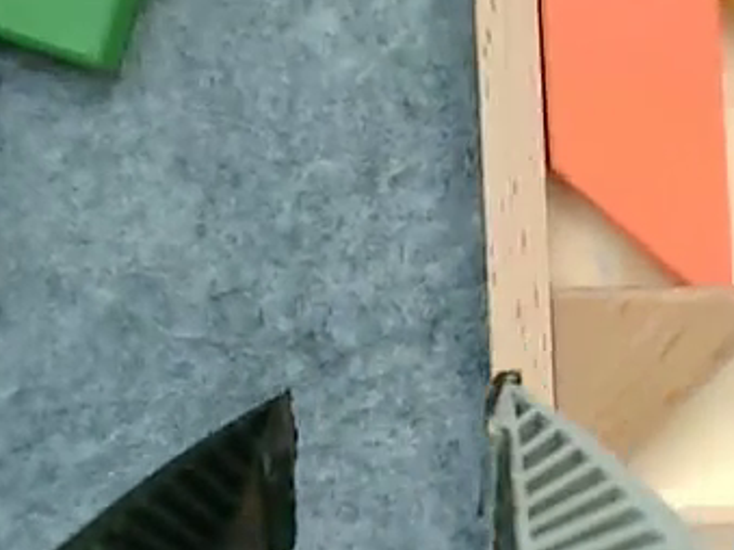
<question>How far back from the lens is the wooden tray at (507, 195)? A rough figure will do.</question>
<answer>149 millimetres</answer>
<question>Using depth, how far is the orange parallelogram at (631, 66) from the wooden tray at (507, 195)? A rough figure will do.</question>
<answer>26 millimetres</answer>
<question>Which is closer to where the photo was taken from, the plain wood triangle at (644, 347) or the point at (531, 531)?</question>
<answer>the point at (531, 531)</answer>
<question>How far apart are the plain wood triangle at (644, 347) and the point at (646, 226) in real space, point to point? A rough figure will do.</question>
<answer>19 millimetres</answer>
